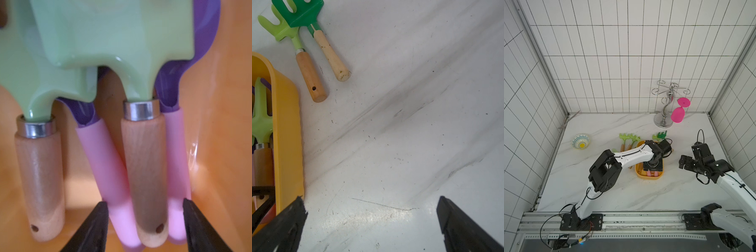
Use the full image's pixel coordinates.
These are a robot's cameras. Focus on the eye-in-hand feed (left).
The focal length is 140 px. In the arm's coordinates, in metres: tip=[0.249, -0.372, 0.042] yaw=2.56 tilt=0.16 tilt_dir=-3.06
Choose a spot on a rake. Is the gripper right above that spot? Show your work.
Rake: pixel (143, 152)
Where the gripper would land: (140, 205)
Gap right in the image ≈ 0.000 m
Gap up in the image ≈ 0.045 m
Image right, in the arm's axes = (cos(yaw), sin(yaw)) = (cos(2.56), sin(2.56)) = (-0.836, 0.549)
Image up, in the arm's axes = (-sin(yaw), cos(yaw)) = (-0.549, -0.836)
Move = gap right × image right + gap up × image up = 0.000 × (-0.836, 0.549) + 0.045 × (-0.549, -0.836) = (-0.025, -0.038) m
New position = tip + move = (0.249, -0.372) + (-0.025, -0.038) = (0.224, -0.410) m
Distance to move = √((-0.025)² + (-0.038)²) = 0.045 m
Lined up (within 0.02 m)? 0.045 ≥ 0.02, so no
